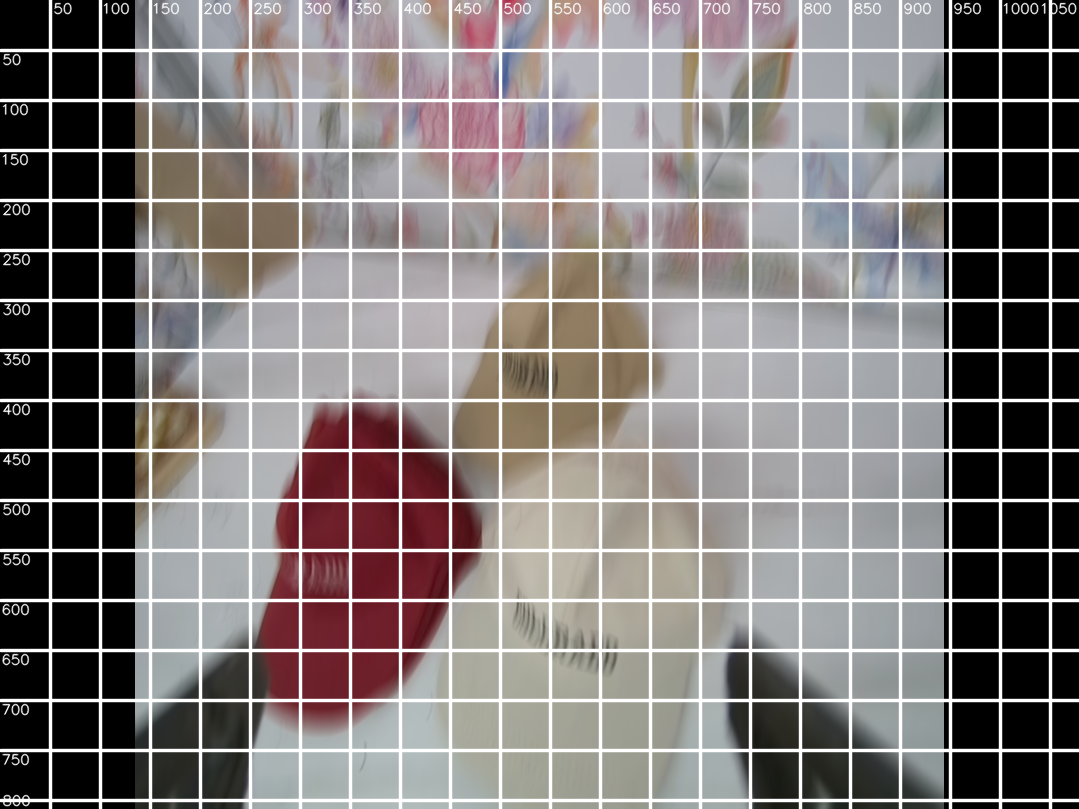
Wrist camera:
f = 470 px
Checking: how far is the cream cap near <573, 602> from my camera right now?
313 mm
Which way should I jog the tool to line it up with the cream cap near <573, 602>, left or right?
right
